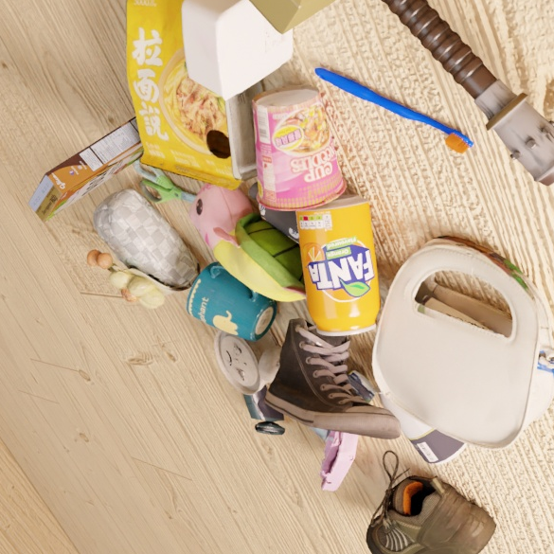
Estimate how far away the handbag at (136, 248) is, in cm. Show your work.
Edge pixels: (101, 202), (188, 288)
Physical span parallel to the image plane ≈ 17.7 cm
Span in the image = sqrt((188 - 101)^2 + (288 - 202)^2) = 122 px
Focal length ≈ 870 px
Distance from the camera = focal length * physical span / span in the image = 870 * 17.7 / 122 = 126.2 cm
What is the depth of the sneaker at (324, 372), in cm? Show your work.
Edge pixels: (267, 388), (400, 433)
Physical span parallel to the image plane ≈ 16.8 cm
Span in the image = sqrt((400 - 267)^2 + (433 - 388)^2) = 140 px
Distance from the camera = focal length * physical span / span in the image = 870 * 16.8 / 140 = 104.4 cm
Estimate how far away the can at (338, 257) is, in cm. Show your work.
Edge pixels: (330, 201), (347, 335)
Physical span parallel to the image plane ≈ 14.6 cm
Span in the image = sqrt((347 - 330)^2 + (335 - 201)^2) = 135 px
Distance from the camera = focal length * physical span / span in the image = 870 * 14.6 / 135 = 94.1 cm
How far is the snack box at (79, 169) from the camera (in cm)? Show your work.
Edge pixels: (30, 207), (140, 136)
Physical span parallel to the image plane ≈ 16.6 cm
Span in the image = sqrt((140 - 30)^2 + (207 - 136)^2) = 131 px
Distance from the camera = focal length * physical span / span in the image = 870 * 16.6 / 131 = 110.2 cm
